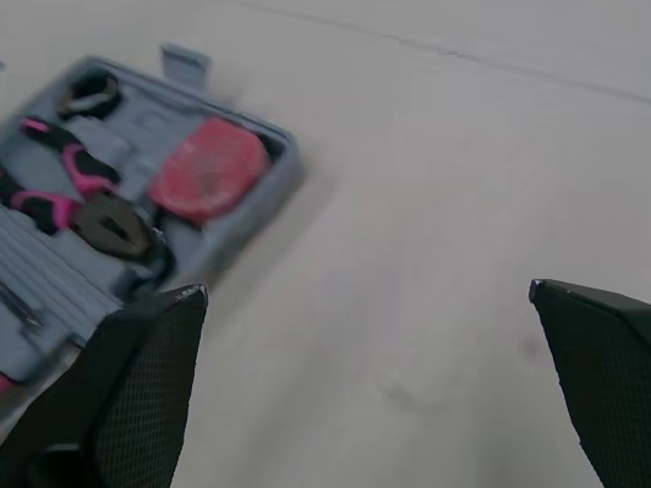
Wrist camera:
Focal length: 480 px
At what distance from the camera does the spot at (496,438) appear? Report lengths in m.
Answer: ~0.139 m
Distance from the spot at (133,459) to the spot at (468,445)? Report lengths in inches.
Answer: ~4.4 in
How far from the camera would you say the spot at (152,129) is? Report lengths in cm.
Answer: ~29.0 cm
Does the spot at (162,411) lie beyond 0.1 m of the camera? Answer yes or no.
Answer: no
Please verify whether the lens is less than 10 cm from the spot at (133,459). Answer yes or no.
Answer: yes
